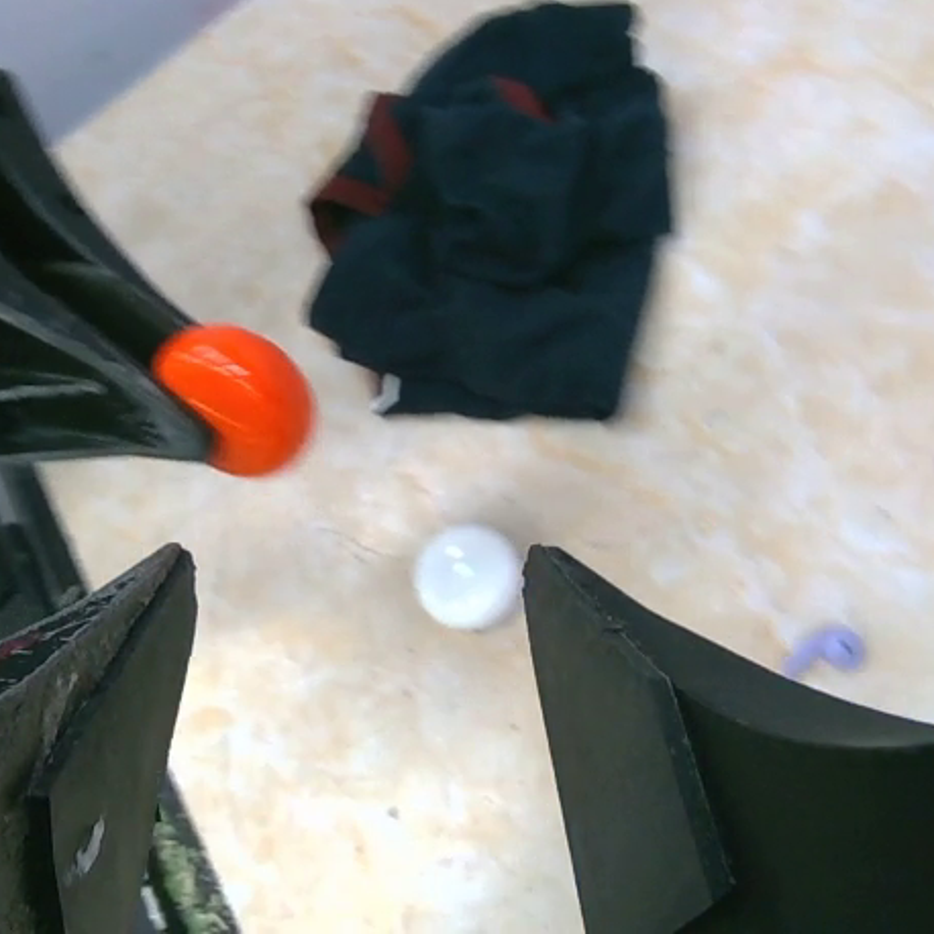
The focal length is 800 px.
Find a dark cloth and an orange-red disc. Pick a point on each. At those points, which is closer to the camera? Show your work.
Dark cloth: at (492, 221), depth ≈ 37.7 cm
Orange-red disc: at (225, 372), depth ≈ 21.9 cm
Comparison: 21.9 < 37.7
Answer: orange-red disc
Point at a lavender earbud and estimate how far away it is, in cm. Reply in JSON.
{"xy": [837, 647], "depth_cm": 31.2}
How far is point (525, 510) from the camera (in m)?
0.38
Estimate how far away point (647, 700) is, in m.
0.09
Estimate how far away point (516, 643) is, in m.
0.36
